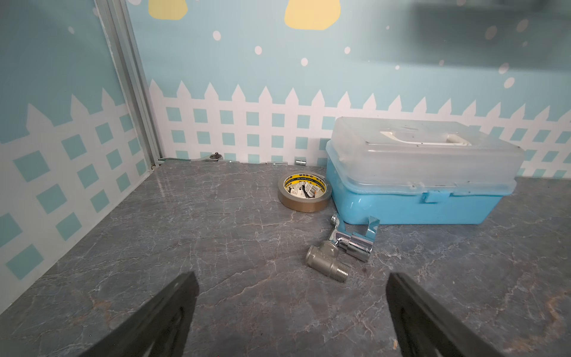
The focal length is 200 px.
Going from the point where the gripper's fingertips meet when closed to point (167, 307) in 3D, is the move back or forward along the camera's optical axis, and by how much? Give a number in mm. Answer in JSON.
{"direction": "back", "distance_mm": 17}

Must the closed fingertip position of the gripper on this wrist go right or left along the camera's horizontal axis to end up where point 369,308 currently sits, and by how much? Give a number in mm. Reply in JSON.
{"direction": "right", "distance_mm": 89}

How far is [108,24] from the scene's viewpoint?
353 millimetres

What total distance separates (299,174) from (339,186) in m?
0.10

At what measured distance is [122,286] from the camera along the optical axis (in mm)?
223

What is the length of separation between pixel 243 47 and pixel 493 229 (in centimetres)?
54.4

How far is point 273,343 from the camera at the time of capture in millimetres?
188

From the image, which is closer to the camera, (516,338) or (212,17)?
(516,338)

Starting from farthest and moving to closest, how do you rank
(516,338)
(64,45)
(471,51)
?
(471,51) → (64,45) → (516,338)

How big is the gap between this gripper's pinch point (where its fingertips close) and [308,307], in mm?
149

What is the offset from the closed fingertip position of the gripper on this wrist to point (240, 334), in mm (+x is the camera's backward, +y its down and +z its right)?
(-97, 96, -46)

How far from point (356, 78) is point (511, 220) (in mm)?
374

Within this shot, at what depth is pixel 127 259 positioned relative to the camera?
25.1cm

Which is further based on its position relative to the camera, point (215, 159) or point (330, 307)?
point (215, 159)

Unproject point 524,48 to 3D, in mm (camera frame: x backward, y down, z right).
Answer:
(-412, -241, 489)

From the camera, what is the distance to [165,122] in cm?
46.5

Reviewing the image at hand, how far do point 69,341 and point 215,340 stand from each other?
0.13 metres

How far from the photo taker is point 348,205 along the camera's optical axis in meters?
0.30

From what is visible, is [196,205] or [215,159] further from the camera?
[215,159]

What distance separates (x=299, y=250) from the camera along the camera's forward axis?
0.27 meters

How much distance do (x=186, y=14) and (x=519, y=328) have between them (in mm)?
634

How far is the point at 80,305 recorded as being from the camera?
0.20 metres

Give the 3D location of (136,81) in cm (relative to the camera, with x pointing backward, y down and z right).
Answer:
(-40.5, -17.4, -30.8)

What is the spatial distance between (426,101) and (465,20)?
0.478ft

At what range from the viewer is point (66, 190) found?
0.990 feet

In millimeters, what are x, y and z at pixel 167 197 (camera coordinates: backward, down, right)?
(-355, 41, -215)

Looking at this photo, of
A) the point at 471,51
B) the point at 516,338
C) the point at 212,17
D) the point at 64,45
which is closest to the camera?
the point at 516,338
